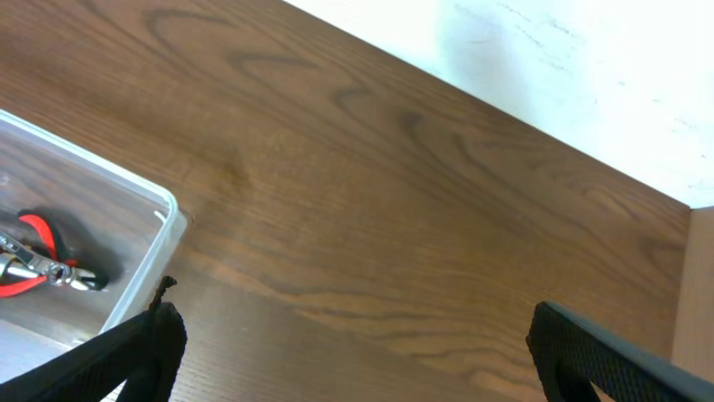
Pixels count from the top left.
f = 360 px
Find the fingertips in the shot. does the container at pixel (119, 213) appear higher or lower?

Higher.

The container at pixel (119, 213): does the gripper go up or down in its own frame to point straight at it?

Down.

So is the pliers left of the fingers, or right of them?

Left.

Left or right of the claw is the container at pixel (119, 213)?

Left.

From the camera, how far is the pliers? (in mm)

Approx. 339mm.

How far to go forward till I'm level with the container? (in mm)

Approx. 269mm.

